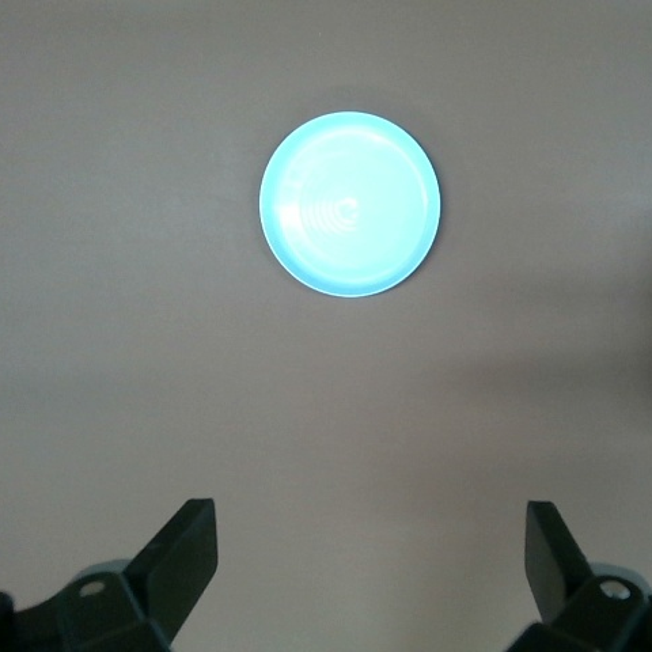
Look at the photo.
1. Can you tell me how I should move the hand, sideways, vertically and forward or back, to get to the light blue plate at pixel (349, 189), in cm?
You'd move 4.7 cm left, 17.6 cm up and 40.2 cm forward.
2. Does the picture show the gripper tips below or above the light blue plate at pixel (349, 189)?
In the picture, the gripper tips are below the light blue plate at pixel (349, 189).
